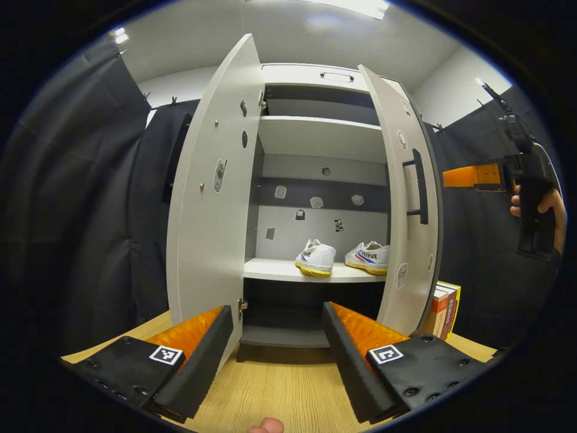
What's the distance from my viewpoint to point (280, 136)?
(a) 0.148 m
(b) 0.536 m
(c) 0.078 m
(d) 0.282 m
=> (b)
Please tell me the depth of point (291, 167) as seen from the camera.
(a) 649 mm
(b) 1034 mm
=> (a)
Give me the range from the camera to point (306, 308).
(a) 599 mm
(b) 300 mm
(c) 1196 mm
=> (a)
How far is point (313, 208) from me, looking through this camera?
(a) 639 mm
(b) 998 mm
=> (a)
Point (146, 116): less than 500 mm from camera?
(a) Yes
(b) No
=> (b)
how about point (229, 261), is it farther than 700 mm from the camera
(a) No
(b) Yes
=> (a)
